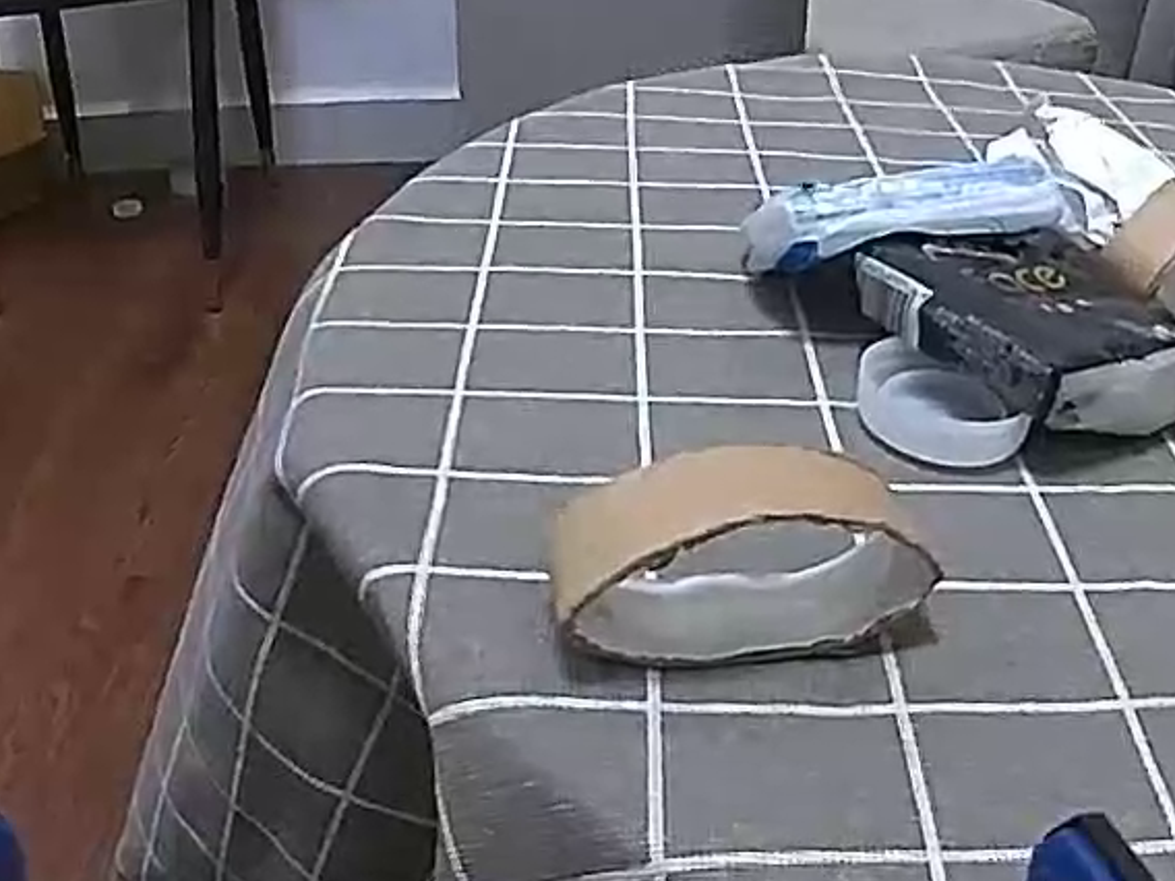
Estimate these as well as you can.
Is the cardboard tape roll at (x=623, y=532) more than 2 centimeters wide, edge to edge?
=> yes
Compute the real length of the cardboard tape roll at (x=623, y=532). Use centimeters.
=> 6.1 centimeters
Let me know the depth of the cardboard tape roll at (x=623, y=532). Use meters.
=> 0.200 meters
